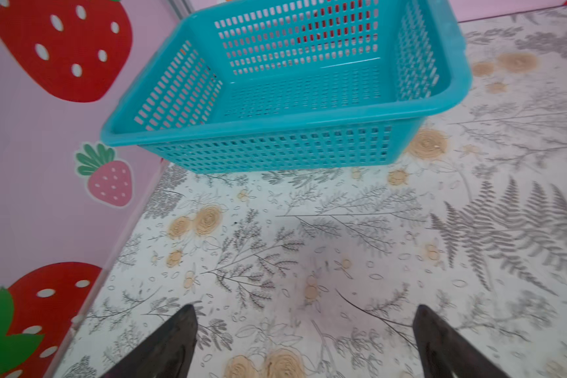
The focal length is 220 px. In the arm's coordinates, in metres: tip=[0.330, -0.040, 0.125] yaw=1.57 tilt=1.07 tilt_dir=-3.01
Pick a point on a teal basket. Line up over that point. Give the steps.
Teal basket: pixel (303, 76)
Spot straight below the gripper: (336, 332)
Offset right in the image ≈ -0.025 m
Offset up in the image ≈ 0.350 m
Image right, in the arm's axes = (cos(yaw), sin(yaw)) = (cos(1.57), sin(1.57)) = (0.001, 1.000)
Image up, in the arm's axes = (-sin(yaw), cos(yaw)) = (-1.000, 0.001)
Move = offset right · image right + offset up · image up = -0.025 · (0.001, 1.000) + 0.350 · (-1.000, 0.001) = (-0.350, -0.025) m
Target = tip + move = (0.330, -0.040) + (-0.350, -0.025) = (-0.020, -0.065) m
Length of the move = √((-0.350)² + (-0.025)²) = 0.351 m
Lined up to begin with (within 0.02 m)? 0.351 ≥ 0.02, so no
